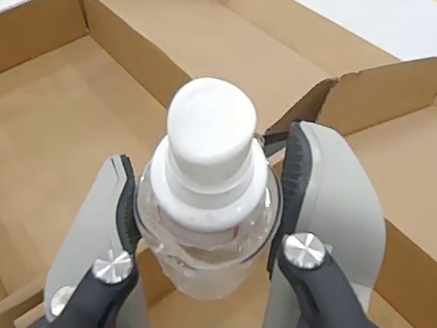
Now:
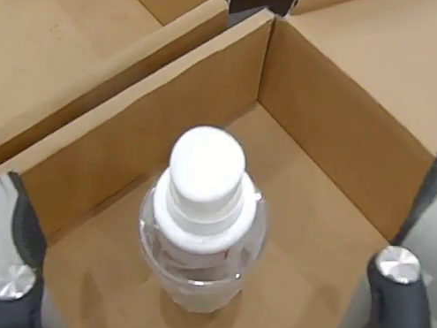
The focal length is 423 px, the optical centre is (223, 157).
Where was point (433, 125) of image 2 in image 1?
[405, 215]
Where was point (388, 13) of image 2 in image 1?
[373, 142]
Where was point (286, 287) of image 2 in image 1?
out of view
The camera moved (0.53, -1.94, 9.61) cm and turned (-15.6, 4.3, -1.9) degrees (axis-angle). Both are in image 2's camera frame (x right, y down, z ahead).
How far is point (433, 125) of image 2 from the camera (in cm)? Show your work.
In image 1: (405, 215)
Lens distortion: too large to triangulate
Depth ≈ 17.7 cm
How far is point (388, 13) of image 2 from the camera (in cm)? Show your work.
In image 1: (373, 142)
Lens distortion: small
Corrected for the turn = (373, 142) rotated by (15.6, -4.3, 1.9) degrees = (346, 29)
Shift in x = 346 - 388 = -42 px
Pixels from centre = 346 - 223 = 123 px
Depth = (focal length * move right - pixels from centre * move ahead) / shift = (423 * 0.53 - 123 * 9.61) / (-42) = (224.19 - 1182.03) / (-42) = -957.84 / (-42) = 22.8 cm
